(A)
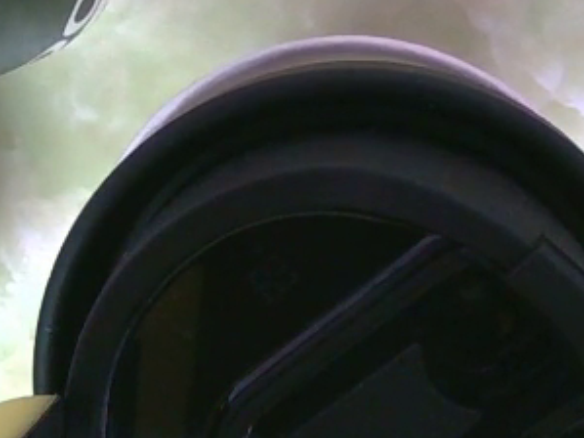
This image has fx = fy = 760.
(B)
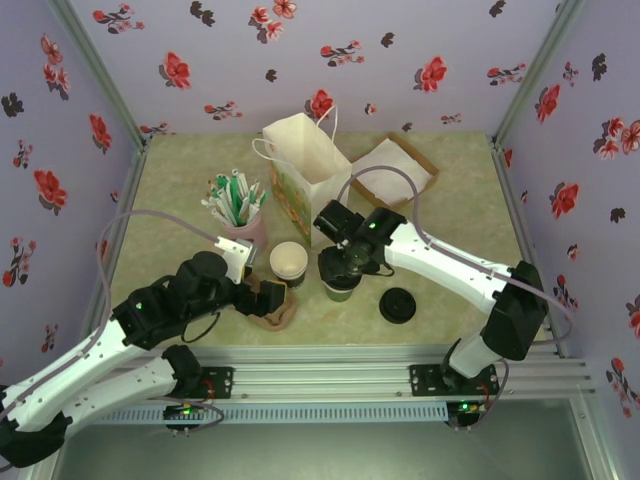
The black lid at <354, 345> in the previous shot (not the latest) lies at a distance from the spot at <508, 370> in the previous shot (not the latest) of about 18 millimetres.
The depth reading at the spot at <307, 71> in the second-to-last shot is 95 millimetres.
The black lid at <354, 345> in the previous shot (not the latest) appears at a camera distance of 90 millimetres.
